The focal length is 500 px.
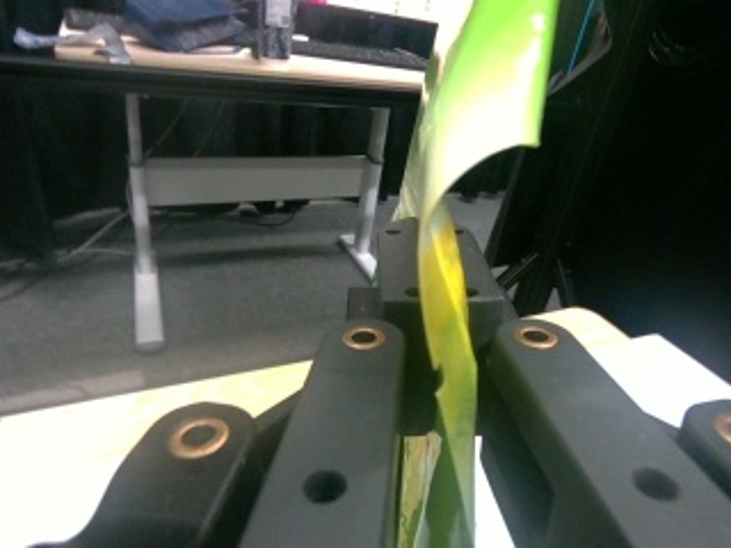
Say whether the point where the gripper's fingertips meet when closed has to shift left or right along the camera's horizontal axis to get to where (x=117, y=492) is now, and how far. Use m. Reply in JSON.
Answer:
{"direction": "left", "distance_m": 0.035}

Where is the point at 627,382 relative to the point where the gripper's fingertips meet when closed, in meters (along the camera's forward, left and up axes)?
(0.324, -0.225, -0.102)

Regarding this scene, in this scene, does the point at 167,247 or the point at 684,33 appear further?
the point at 167,247

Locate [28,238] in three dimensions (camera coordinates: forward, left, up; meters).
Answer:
(1.392, 0.920, 0.097)

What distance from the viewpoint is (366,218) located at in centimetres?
182.0

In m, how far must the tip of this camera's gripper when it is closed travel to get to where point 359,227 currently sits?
1.753

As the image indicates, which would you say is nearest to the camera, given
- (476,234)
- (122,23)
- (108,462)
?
(108,462)

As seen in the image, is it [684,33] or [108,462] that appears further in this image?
[684,33]

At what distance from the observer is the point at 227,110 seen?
182.2cm

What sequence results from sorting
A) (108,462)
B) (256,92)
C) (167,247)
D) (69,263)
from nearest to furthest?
(108,462) < (256,92) < (69,263) < (167,247)

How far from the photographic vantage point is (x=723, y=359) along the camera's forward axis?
102.1 centimetres

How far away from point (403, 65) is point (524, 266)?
66.5 cm

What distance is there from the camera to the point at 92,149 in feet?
5.700

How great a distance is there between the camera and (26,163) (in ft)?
4.099

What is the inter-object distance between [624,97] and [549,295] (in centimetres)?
56.8

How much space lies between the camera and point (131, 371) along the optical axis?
1255 millimetres

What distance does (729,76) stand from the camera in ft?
3.208

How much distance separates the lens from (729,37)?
3.112ft

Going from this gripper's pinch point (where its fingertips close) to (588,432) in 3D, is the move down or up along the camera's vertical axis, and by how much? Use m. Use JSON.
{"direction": "down", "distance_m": 0.023}

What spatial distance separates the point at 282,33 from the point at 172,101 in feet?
2.517

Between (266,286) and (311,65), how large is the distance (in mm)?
773

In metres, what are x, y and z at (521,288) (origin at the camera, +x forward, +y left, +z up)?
(1.462, -0.469, -0.045)

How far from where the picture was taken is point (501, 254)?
4.738 ft

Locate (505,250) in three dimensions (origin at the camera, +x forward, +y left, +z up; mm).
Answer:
(1435, -413, 70)

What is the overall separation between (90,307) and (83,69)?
847 millimetres

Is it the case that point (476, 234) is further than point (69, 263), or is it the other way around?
point (476, 234)

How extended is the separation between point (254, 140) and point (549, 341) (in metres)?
1.989
